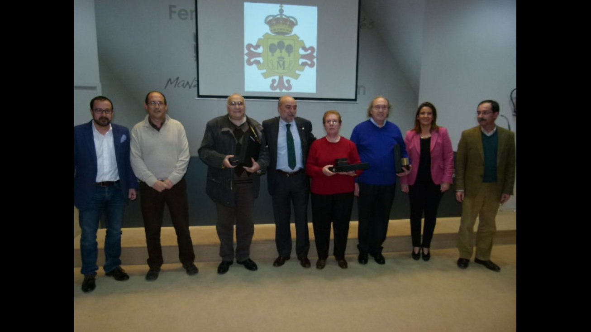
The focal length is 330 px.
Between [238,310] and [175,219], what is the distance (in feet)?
3.31

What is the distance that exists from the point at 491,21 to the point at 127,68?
15.8 ft

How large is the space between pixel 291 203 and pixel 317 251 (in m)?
1.01

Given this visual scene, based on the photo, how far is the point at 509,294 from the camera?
2750 millimetres

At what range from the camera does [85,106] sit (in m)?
3.83

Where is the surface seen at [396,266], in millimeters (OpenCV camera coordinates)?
(998, 992, 3281)

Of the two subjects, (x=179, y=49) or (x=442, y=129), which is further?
(x=179, y=49)

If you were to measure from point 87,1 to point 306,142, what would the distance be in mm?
2971

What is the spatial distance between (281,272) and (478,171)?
209 cm

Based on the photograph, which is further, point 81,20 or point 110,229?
point 81,20

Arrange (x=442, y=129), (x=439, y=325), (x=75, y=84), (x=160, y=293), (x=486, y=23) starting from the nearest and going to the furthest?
(x=439, y=325) → (x=160, y=293) → (x=442, y=129) → (x=75, y=84) → (x=486, y=23)

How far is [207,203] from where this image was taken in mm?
4156

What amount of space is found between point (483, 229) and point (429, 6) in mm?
2960

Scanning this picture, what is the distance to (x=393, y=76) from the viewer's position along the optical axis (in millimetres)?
4453

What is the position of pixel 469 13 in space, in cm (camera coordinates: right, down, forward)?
(237, -209, 455)

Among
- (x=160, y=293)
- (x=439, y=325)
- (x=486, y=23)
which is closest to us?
(x=439, y=325)

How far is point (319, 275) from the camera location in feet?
10.1

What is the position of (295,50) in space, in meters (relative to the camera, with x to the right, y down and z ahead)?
(0.00, -1.44, 4.14)

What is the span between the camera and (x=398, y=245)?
3719mm

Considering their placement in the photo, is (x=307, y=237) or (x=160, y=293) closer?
(x=160, y=293)

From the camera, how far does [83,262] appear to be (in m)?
2.78

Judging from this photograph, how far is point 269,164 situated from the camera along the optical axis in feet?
10.2

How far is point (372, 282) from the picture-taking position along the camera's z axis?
2924mm
